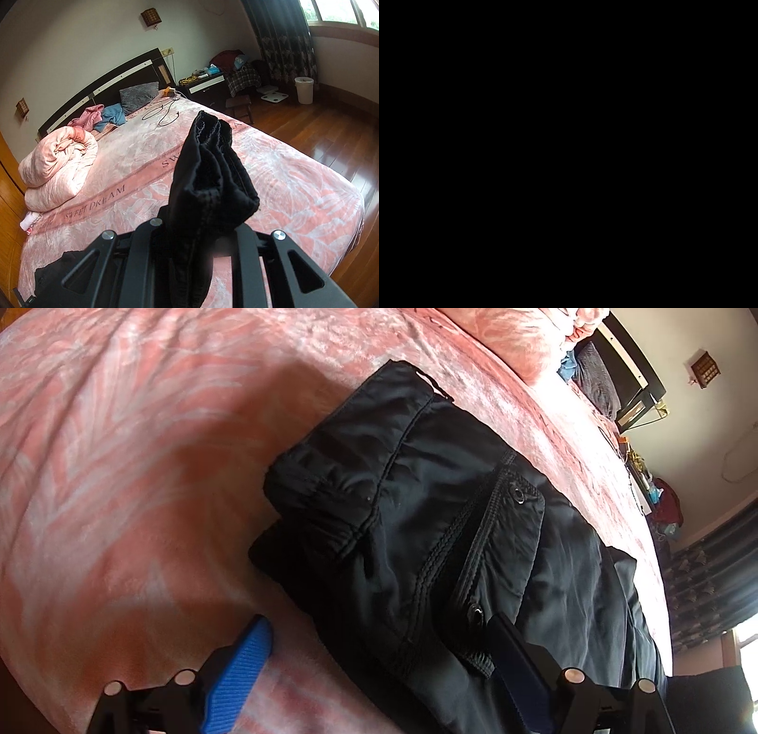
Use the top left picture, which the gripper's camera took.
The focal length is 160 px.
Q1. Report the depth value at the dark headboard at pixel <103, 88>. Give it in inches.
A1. Roughly 62.6 in from the viewpoint.

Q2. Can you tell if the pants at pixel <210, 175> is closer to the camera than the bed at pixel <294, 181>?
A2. Yes.

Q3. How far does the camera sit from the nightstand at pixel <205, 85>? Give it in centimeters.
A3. I'd say 169.8 cm.

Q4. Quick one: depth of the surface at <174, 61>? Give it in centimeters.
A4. Looks like 178.4 cm.

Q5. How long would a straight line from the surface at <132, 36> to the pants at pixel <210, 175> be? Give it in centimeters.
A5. I get 214.9 cm.

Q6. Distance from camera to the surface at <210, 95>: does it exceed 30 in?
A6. Yes.

